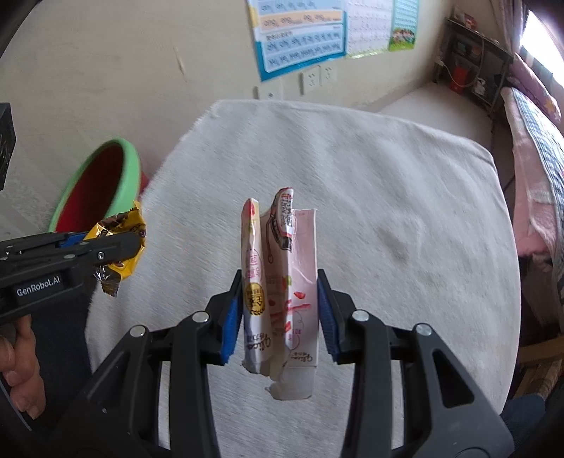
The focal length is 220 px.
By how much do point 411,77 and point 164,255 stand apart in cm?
171.7

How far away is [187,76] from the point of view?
0.375 metres

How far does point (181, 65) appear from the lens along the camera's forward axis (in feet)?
1.131

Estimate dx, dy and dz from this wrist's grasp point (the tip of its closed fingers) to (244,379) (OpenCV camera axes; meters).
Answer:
(-0.032, 0.099, 0.019)

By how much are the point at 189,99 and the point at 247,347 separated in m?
0.522

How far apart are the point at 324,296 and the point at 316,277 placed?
0.036 ft

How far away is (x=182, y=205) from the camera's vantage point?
245 mm

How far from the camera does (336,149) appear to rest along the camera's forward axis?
271mm

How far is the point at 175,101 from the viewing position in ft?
1.308

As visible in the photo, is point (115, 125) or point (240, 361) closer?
point (240, 361)

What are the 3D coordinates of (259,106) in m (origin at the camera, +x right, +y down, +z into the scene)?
(-0.037, -0.198, 0.338)

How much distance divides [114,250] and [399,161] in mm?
322

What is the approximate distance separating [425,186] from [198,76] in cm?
50.2

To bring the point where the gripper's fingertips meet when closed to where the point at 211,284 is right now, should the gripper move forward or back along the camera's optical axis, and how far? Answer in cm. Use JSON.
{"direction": "forward", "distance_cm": 6.6}

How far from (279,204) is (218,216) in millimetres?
140

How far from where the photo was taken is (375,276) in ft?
0.609

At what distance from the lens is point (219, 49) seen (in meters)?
0.372

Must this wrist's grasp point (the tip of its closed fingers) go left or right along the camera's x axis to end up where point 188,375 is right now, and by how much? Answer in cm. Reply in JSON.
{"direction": "left", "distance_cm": 2.8}

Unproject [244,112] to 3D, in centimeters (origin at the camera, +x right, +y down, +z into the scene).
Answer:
(-6.2, -18.5, 33.3)

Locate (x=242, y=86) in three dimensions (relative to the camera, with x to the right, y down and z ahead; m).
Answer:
(-0.103, -0.359, 0.490)

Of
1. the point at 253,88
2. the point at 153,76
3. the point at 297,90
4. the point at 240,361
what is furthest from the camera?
the point at 297,90

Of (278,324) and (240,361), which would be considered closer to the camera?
(278,324)

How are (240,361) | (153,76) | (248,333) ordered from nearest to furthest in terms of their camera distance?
(248,333) < (240,361) < (153,76)

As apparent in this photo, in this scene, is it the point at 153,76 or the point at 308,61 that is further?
the point at 308,61

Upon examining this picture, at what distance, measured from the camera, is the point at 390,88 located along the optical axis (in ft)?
3.262

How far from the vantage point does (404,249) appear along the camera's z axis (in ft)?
0.637

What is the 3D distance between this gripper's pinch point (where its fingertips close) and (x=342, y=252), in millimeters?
92
